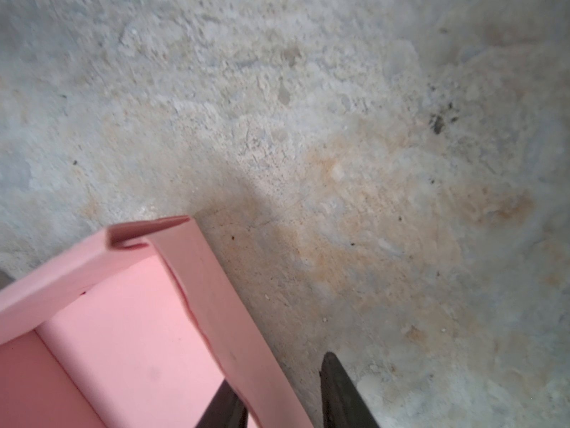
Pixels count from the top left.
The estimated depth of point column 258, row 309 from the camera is 10.8 cm.
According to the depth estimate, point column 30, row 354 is 10.6 cm from the camera.
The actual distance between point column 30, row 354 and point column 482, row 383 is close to 21.3 cm.
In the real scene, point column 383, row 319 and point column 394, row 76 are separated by 9.4 cm, point to point.
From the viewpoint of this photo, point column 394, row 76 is 9.5 cm away.
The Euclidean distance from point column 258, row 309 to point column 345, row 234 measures 5.0 cm.
